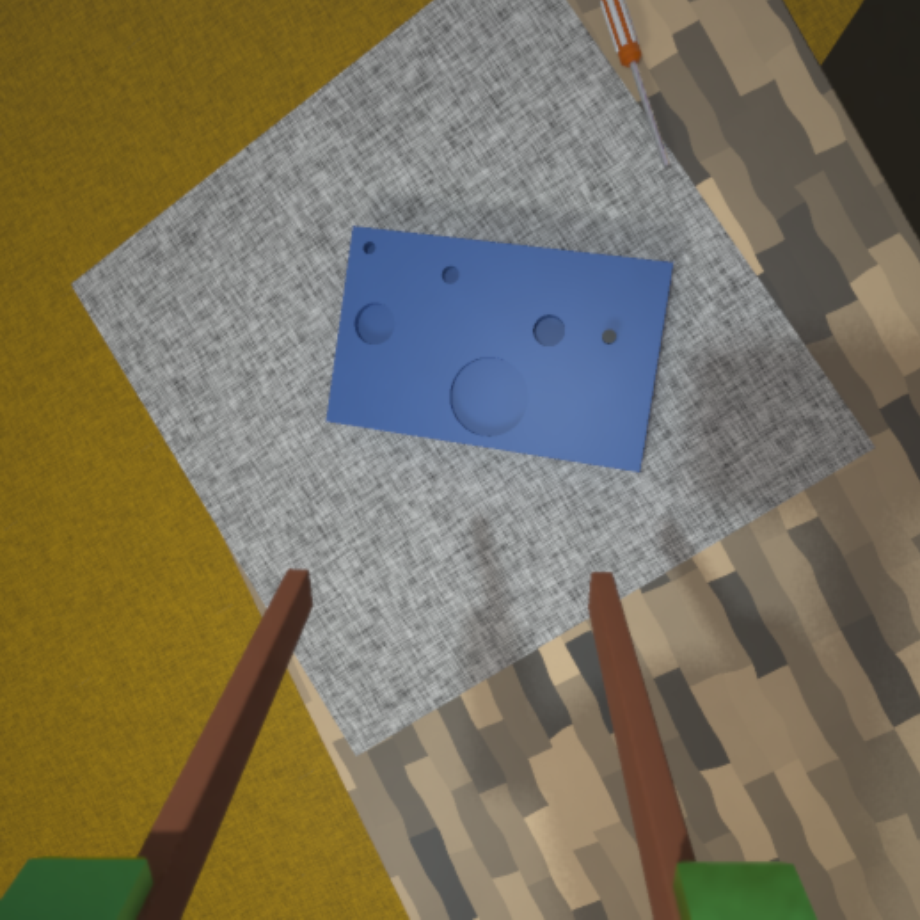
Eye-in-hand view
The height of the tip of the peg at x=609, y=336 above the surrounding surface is 0.6 cm.
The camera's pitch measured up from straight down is 13 degrees.
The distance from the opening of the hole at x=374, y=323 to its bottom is 0.7 cm.
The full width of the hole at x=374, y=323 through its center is 2.8 cm.
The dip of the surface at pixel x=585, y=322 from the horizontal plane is 0 degrees.
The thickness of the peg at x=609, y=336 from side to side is 0.9 cm.
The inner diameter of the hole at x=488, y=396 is 5.2 cm.
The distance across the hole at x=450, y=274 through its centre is 1.2 cm.
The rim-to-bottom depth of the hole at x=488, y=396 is 0.6 cm.
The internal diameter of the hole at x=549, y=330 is 2.1 cm.
